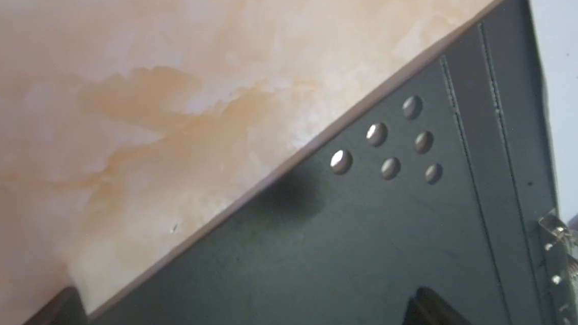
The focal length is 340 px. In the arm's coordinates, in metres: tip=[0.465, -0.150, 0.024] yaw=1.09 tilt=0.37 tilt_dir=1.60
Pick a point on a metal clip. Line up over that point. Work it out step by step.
Metal clip: pixel (567, 240)
Going straight down, the gripper lands at: (227, 273)
Gap right in the image ≈ 0.175 m
Gap up in the image ≈ -0.030 m, ignoring height (the point only appears above the landing spot because of the viewpoint)
Image right, in the arm's axes = (cos(yaw), sin(yaw)) = (cos(1.09), sin(1.09)) = (0.462, 0.887)
Image up, in the arm's axes = (-sin(yaw), cos(yaw)) = (-0.887, 0.462)
Move = gap right × image right + gap up × image up = 0.175 × (0.462, 0.887) + (-0.030) × (-0.887, 0.462) = (0.107, 0.141) m
Target = tip + move = (0.465, -0.150) + (0.107, 0.141) = (0.572, -0.009) m
Length of the move = √(0.107² + 0.141²) = 0.177 m
Lined up before the move (within 0.02 m)? 0.177 ≥ 0.02, so no
